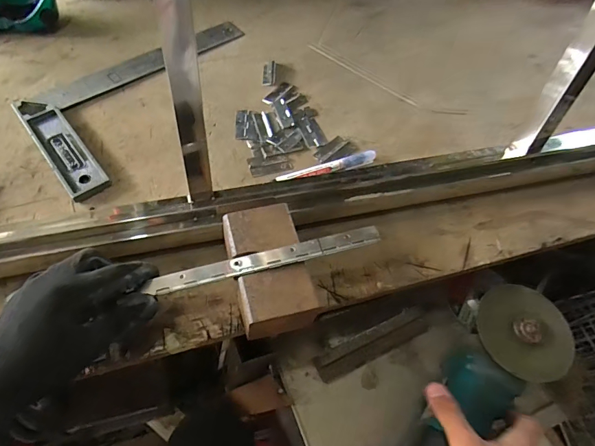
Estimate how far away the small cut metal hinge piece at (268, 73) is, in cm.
56.9
